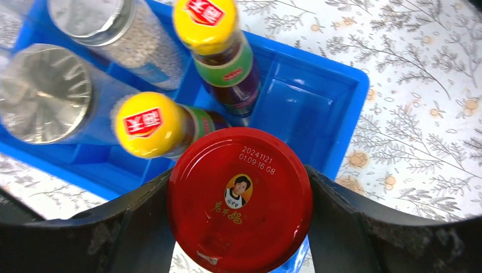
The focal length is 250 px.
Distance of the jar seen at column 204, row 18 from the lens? 11.9 centimetres or so.
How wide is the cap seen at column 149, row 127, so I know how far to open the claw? Around 3.4 centimetres, I'd say.
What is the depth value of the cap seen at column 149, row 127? 11.7 centimetres.
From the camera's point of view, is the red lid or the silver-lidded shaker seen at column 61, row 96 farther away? The silver-lidded shaker is the more distant one.
